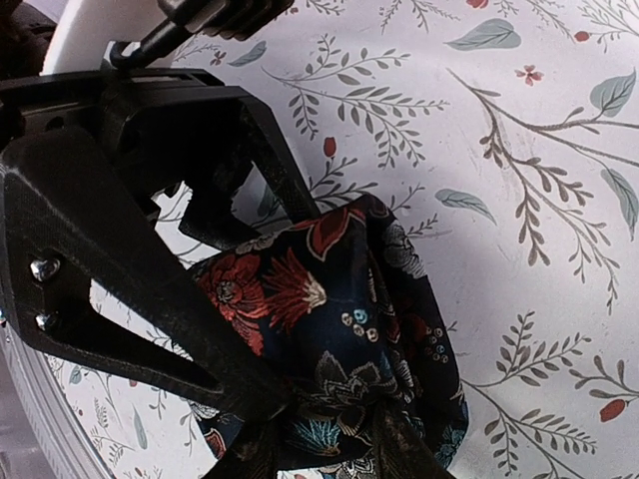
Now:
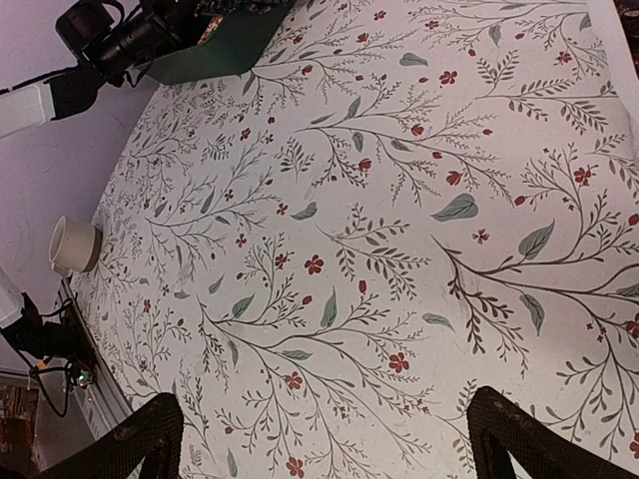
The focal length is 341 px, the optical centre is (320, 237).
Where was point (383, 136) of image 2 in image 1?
out of view
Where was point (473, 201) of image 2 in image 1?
[512, 28]
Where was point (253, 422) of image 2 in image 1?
hidden
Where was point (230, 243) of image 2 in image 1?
hidden
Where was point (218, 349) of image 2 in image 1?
hidden
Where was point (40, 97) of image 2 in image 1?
out of view
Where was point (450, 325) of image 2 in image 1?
[488, 212]
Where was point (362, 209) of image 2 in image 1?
[334, 40]
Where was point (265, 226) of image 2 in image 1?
hidden
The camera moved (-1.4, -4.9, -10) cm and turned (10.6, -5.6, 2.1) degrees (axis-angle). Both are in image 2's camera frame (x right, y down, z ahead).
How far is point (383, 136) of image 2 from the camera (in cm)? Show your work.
Same point in image 1: out of view, so can't triangulate
Depth by eye ≈ 27.9 cm
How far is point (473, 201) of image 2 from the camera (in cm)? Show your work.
Same point in image 1: (512, 28)
Lens distortion: too large to triangulate
Depth by eye ≈ 22.3 cm
